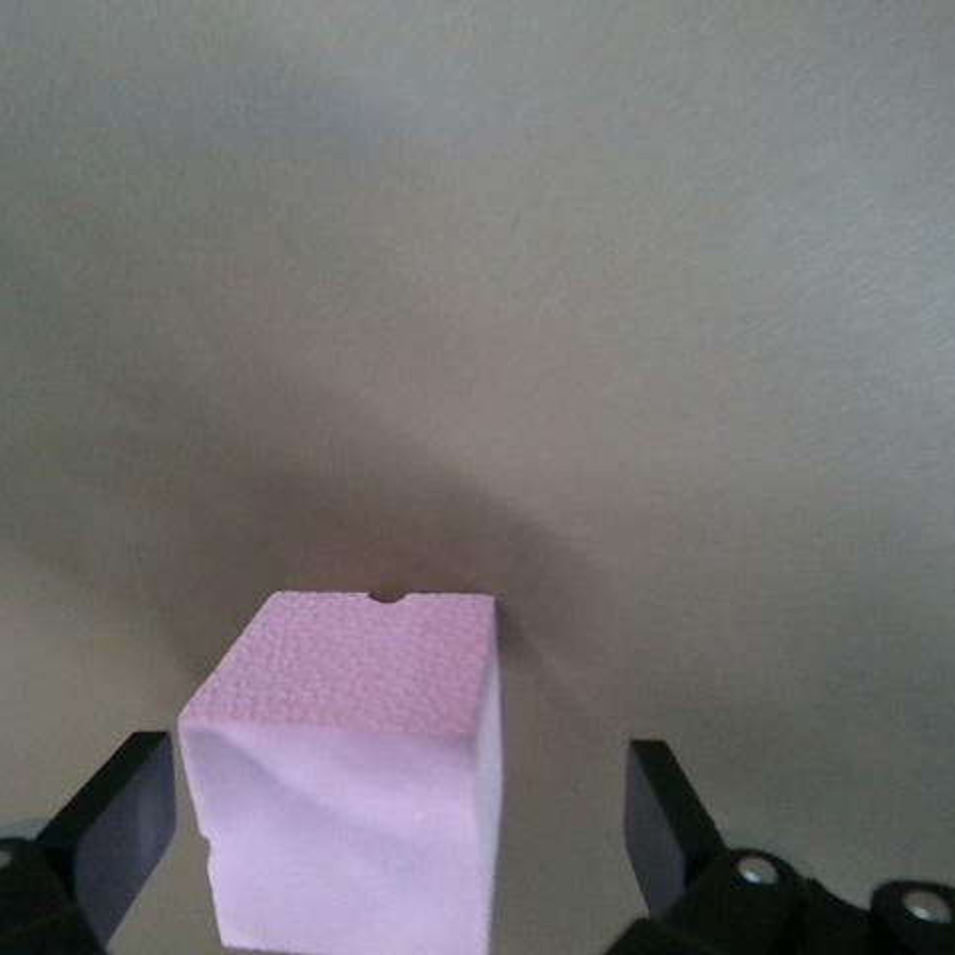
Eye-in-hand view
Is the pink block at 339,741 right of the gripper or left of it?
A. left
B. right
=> A. left
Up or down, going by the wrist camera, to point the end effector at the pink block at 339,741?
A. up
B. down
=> A. up
